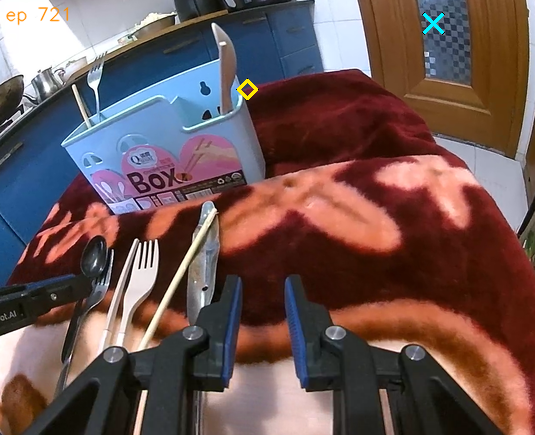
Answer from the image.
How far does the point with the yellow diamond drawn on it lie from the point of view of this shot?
47.5cm.

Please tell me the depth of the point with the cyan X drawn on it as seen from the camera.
80.0cm.

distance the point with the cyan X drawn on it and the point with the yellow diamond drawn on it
109.1cm.

